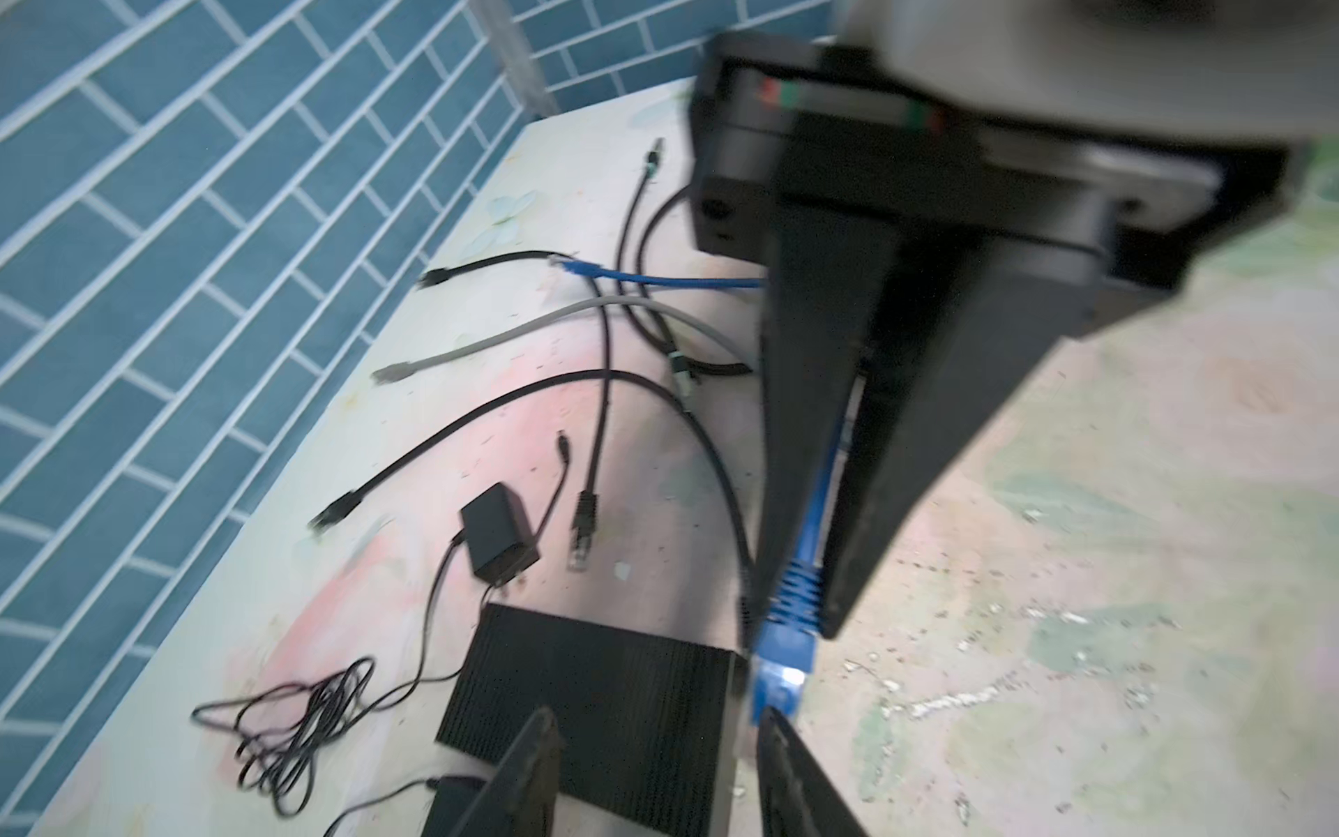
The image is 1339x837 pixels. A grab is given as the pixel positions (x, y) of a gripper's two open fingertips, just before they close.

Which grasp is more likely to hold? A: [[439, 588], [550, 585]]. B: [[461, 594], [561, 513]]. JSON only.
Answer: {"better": "B", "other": "slips"}

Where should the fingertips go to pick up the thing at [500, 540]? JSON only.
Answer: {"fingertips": [[472, 595], [542, 490]]}

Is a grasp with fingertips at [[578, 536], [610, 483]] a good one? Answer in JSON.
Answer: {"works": false, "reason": "finger_hits_object"}

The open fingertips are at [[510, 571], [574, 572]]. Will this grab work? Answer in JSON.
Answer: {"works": false, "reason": "misses"}

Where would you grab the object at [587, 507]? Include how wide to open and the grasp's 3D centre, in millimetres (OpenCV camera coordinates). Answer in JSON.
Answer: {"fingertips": [[572, 504], [617, 504]], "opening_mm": 33, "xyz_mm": [-36, 27, 295]}

